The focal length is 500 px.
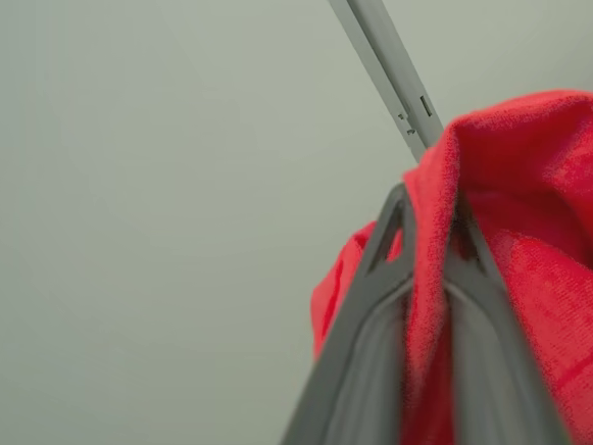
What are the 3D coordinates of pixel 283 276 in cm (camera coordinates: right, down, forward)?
(-1.4, 7.0, 68.4)

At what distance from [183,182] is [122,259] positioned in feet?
0.348

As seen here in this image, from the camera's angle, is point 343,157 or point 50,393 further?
point 343,157

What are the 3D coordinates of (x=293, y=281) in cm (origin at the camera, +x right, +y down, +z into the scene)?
(-0.1, 7.8, 68.9)

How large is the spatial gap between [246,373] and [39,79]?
1.323 ft

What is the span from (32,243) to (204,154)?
195mm

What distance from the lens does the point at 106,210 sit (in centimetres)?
57.6

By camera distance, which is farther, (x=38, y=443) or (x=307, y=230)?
(x=307, y=230)

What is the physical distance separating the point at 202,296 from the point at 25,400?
197mm

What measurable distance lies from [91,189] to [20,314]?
139mm

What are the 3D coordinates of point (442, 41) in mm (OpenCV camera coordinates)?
(236, -299, 772)

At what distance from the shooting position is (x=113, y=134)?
570 mm

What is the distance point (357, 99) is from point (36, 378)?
50.7 centimetres

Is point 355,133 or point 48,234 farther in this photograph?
point 355,133

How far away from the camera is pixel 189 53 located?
1.965ft

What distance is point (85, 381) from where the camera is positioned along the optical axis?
0.582 m

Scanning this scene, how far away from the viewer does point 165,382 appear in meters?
0.622

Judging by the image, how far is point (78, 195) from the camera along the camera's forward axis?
22.04 inches

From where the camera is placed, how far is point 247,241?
25.85 inches

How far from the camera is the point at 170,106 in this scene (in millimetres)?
595

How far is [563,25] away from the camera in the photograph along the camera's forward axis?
0.916 m
